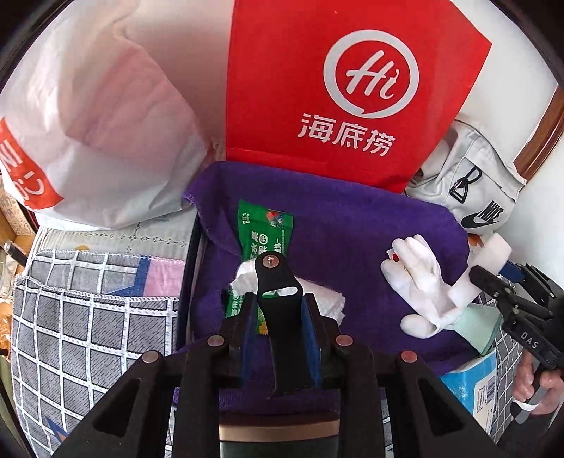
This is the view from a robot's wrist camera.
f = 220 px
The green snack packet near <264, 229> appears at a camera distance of 204 millimetres.
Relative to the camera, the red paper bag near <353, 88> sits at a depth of 134 millimetres.
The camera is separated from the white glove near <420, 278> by 199 millimetres.
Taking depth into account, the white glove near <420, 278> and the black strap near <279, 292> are 172 millimetres apart.
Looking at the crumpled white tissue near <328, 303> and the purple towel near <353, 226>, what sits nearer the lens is the crumpled white tissue.
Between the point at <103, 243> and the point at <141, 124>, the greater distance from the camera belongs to the point at <103, 243>.
